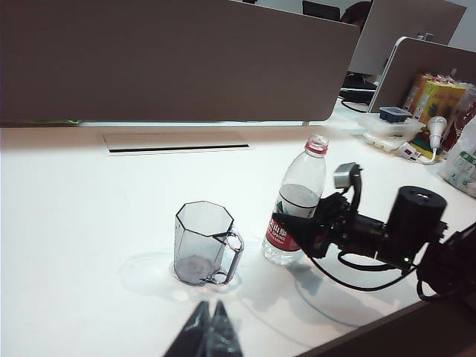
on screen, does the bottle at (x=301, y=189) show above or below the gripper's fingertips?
In the picture, the bottle at (x=301, y=189) is above the gripper's fingertips.
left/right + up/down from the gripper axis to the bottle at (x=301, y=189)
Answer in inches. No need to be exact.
The in-plane displacement from the gripper axis to the bottle at (x=301, y=189) amounts to 4 in to the right and 7 in down.
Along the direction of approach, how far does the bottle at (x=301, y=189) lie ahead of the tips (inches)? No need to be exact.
Projected onto the approach axis, the distance from the fingertips to the bottle at (x=301, y=189) comes to 14 in.
